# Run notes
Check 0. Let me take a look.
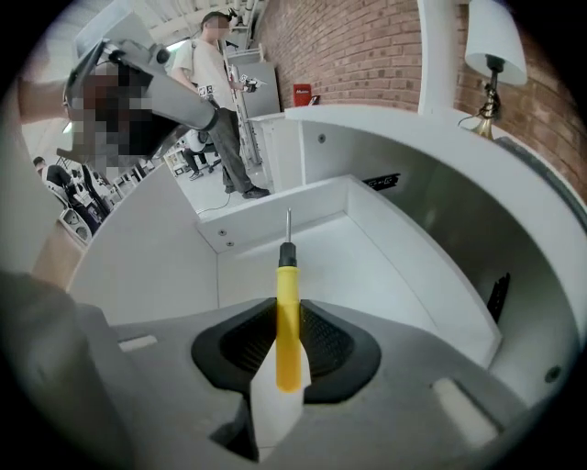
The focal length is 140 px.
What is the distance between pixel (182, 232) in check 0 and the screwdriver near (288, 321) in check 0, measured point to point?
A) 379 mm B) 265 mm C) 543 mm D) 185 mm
D
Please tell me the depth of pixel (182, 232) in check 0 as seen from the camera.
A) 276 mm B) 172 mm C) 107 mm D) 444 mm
B
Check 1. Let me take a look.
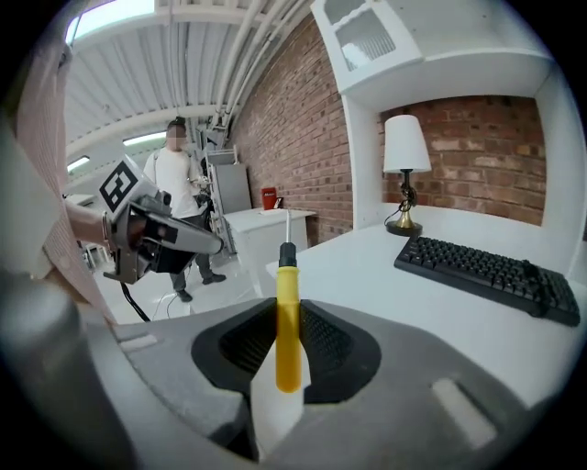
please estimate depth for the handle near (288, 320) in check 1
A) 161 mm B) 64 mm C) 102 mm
C
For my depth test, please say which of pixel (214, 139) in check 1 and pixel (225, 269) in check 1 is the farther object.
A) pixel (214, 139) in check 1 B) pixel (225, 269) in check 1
A
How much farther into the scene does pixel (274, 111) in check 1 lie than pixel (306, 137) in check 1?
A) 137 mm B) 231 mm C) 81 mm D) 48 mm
B
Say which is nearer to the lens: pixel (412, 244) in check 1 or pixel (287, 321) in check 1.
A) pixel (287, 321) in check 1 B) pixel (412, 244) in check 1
A
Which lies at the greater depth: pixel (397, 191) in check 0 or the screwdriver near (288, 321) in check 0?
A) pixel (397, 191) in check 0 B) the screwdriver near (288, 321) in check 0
A
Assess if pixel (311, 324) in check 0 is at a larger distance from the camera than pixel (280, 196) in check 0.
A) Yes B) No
B
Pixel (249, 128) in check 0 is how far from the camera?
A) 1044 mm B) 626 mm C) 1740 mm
C
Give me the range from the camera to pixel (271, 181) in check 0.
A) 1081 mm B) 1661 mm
B
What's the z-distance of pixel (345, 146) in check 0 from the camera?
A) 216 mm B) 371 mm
A
